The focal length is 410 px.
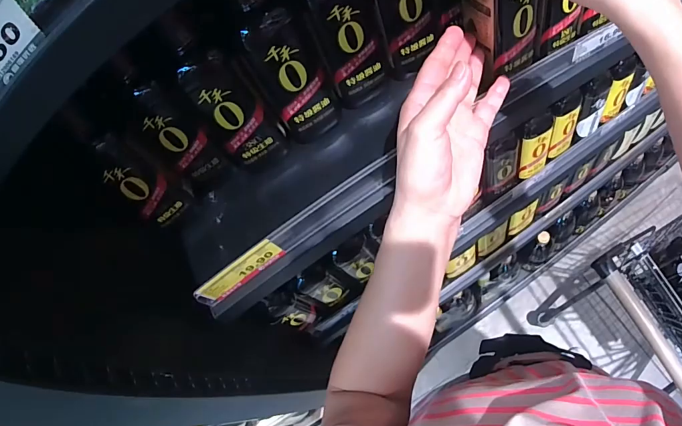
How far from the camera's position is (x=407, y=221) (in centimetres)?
30.8

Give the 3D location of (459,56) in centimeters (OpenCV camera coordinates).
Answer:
(9.6, -13.5, 32.5)

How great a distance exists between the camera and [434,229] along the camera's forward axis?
0.307 meters

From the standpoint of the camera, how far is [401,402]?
1.204 ft

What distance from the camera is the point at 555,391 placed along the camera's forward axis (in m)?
0.269

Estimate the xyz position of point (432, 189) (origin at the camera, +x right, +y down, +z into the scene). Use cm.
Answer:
(6.5, -1.7, 28.8)

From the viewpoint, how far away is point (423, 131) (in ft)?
0.904

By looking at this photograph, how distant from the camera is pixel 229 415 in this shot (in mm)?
494

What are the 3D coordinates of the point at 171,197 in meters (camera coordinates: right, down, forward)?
(-0.184, -0.015, 0.414)

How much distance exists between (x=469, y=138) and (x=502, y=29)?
106mm

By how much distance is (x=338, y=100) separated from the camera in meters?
0.421

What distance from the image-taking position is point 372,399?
35.8cm

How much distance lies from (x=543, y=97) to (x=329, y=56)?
23.4 centimetres

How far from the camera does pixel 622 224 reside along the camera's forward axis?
49.97 inches

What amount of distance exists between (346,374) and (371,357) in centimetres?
3.8
